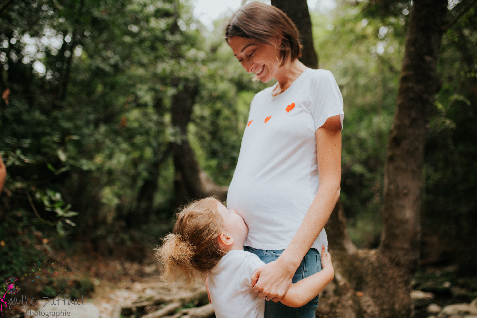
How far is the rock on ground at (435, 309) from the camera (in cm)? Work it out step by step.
Opposite edges: (426, 308), (441, 308)
Actual size ≈ 20.0 cm
Size in pixels = 441 - 426 = 15 px
Focal length ≈ 270 px
Distance = focal length · actual size / size in pixels = 270 · 20.0 / 15 = 360.0 cm
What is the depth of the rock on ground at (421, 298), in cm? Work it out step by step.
Opposite edges: (410, 296), (434, 296)
Actual size ≈ 35.2 cm
Size in pixels = 434 - 410 = 24 px
Distance = focal length · actual size / size in pixels = 270 · 35.2 / 24 = 396.0 cm
